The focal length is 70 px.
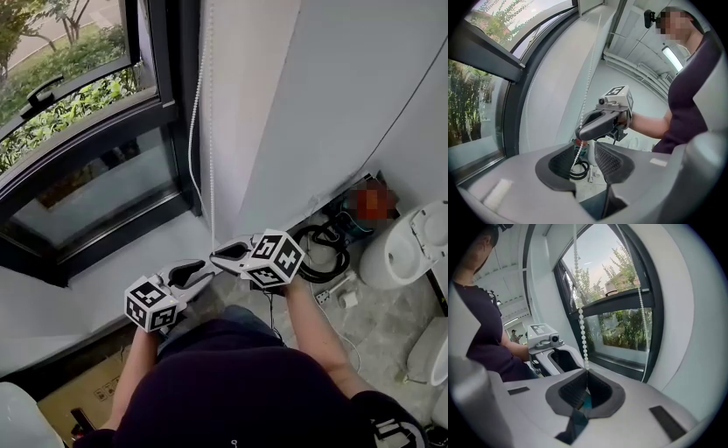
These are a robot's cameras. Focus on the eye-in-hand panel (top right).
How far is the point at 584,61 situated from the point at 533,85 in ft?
0.88

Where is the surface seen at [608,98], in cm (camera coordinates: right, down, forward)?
(6.2, -3.5, 18.3)

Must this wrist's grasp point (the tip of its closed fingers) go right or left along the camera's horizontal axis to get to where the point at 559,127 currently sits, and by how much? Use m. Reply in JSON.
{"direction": "left", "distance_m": 0.122}

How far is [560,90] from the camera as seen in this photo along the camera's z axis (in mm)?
261

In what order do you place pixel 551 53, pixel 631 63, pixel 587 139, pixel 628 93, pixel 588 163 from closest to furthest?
pixel 587 139 → pixel 628 93 → pixel 551 53 → pixel 588 163 → pixel 631 63

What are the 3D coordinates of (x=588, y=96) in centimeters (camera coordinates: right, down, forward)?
(7.7, -38.4, 174.3)

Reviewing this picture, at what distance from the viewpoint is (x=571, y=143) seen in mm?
105

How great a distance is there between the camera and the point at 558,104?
0.861 feet

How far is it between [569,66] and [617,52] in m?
2.13

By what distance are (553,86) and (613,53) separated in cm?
216.9

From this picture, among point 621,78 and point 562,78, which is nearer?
point 562,78

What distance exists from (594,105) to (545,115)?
1.54 m

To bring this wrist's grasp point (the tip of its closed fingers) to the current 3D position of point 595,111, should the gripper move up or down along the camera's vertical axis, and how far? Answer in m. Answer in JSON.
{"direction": "up", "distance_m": 0.052}

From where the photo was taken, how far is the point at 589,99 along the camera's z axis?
1.74m

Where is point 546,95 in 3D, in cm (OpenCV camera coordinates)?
(-17.2, -6.9, 26.3)

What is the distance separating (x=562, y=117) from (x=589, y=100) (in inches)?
59.70

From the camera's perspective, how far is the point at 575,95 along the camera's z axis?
13.66 inches

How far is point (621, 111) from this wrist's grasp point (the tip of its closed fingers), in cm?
9.4

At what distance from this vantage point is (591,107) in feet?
5.72

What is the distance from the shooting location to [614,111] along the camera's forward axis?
0.15 m

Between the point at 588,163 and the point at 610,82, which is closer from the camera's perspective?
the point at 588,163

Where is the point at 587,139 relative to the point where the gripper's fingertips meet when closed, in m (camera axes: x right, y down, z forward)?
(-0.006, -0.001, 0.004)

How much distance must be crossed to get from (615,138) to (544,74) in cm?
38.7

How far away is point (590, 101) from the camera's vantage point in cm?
174.4

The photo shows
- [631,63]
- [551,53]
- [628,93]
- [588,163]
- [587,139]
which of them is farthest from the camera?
[631,63]

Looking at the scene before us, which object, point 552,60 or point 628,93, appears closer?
point 628,93

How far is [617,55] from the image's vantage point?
1.53m
